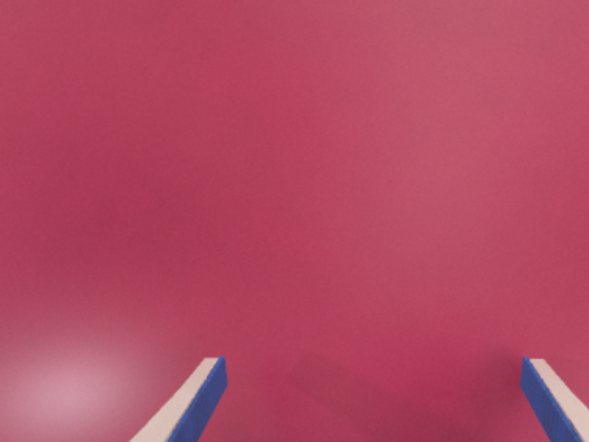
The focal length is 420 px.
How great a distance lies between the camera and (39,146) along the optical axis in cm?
19.4

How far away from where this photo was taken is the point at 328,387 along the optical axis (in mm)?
123

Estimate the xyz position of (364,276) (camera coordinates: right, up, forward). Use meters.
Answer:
(0.023, -0.018, 0.130)

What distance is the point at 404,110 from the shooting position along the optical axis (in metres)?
0.146

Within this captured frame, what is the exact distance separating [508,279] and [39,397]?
15.8cm

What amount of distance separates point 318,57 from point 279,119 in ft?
0.099

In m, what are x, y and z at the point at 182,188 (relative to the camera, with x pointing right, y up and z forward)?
(-0.040, 0.012, 0.164)

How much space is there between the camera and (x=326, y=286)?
13.3cm

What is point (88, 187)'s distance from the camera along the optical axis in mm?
178

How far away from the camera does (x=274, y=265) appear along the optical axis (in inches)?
5.57

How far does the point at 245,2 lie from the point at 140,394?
158 millimetres

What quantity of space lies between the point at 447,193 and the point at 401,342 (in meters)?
0.050

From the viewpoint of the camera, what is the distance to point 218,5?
19.1 centimetres

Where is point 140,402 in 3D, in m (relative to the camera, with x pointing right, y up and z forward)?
(-0.048, -0.058, 0.141)

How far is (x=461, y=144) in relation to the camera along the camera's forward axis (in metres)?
0.134

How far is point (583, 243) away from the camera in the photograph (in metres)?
0.112
